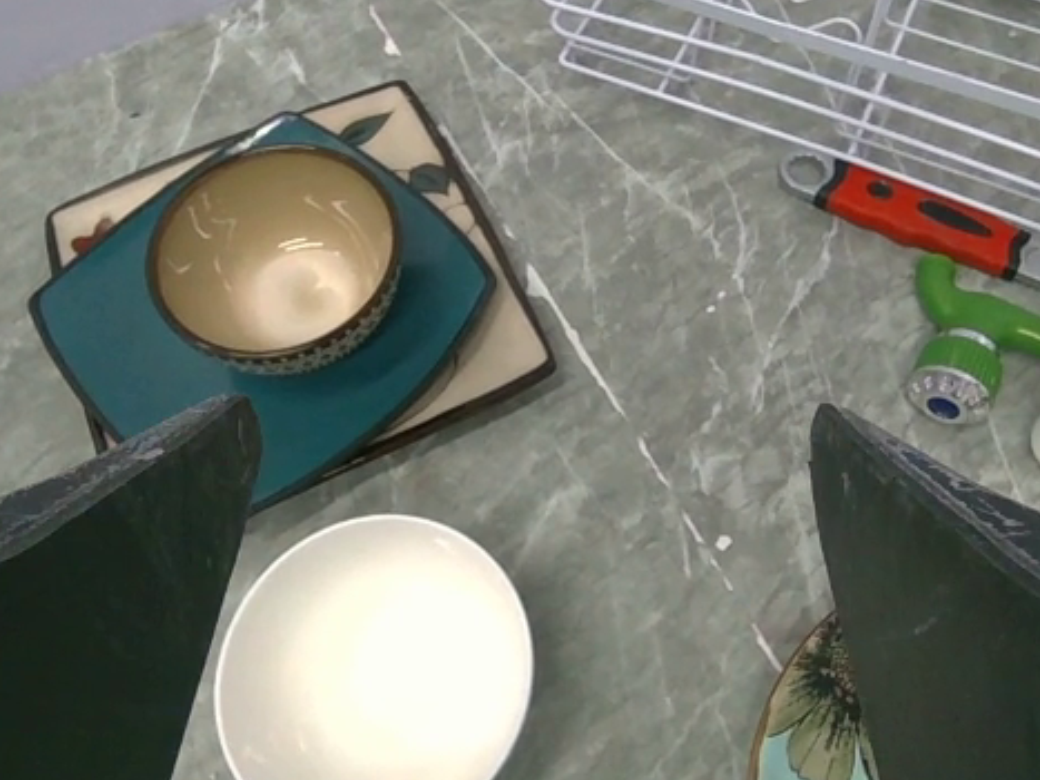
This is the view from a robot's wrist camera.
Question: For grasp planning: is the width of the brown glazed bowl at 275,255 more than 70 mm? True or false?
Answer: true

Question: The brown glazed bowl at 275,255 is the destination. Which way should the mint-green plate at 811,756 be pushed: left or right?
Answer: left

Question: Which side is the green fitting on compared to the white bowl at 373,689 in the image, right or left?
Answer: right

